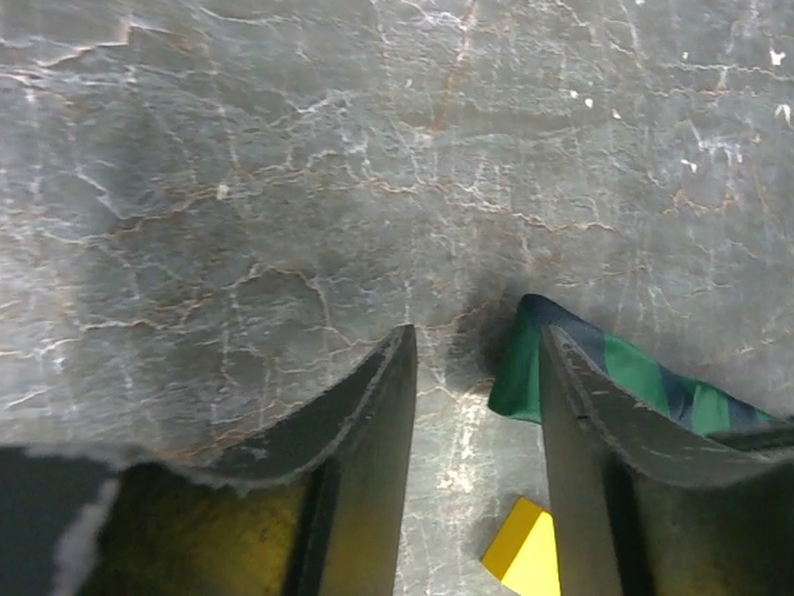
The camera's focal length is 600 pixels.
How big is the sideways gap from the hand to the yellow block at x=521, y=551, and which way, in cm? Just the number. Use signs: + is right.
+1.3

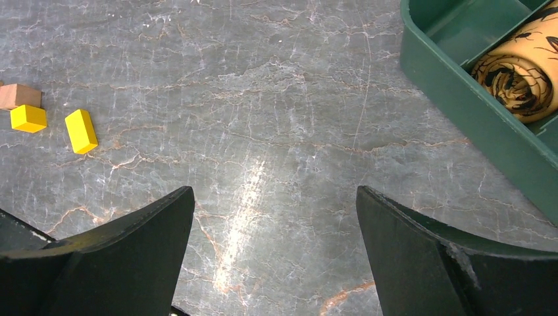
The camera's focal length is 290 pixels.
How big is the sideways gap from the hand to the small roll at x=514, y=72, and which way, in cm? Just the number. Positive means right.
+16.4

